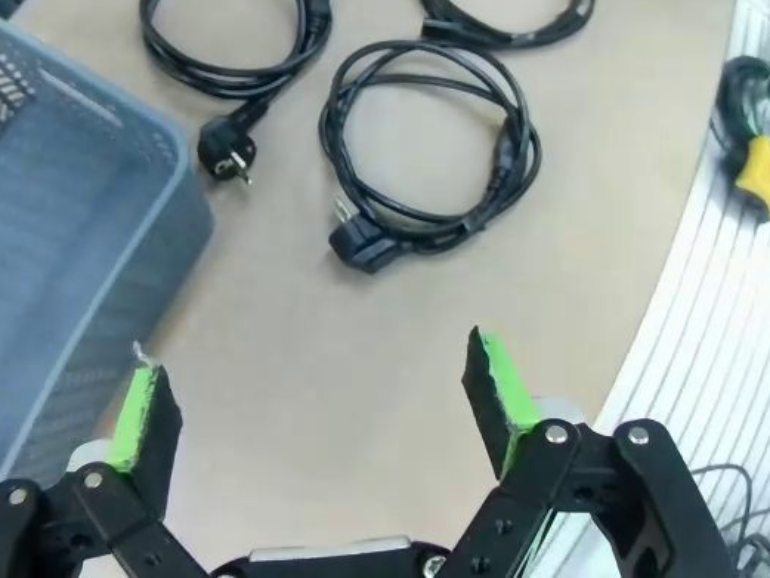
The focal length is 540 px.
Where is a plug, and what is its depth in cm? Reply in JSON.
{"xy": [365, 249], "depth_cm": 34.4}
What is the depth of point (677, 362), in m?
0.493
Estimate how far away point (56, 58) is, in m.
0.262
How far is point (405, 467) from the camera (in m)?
0.338
